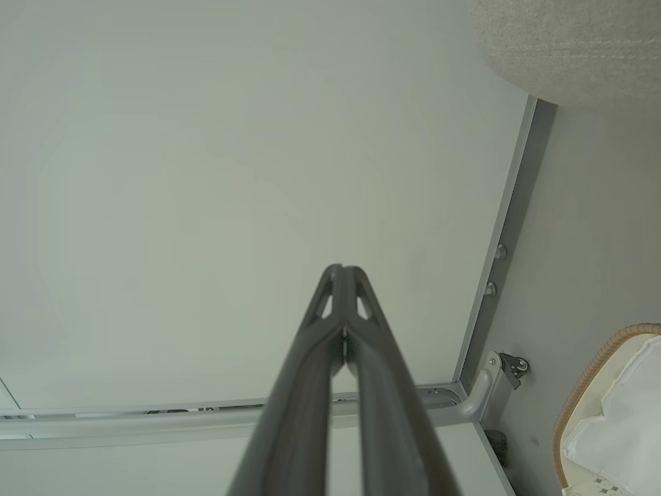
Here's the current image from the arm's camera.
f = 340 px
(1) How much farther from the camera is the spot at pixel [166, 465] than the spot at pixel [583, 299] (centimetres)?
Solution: Compared with the spot at pixel [583, 299], the spot at pixel [166, 465] is farther from the lens by 12.7 centimeters.
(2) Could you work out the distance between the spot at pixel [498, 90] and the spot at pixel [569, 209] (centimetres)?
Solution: Going straight from the spot at pixel [498, 90] to the spot at pixel [569, 209] covers 24.8 centimeters.
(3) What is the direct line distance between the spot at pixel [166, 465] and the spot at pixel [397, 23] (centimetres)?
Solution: The actual distance between the spot at pixel [166, 465] and the spot at pixel [397, 23] is close to 94.6 centimeters.
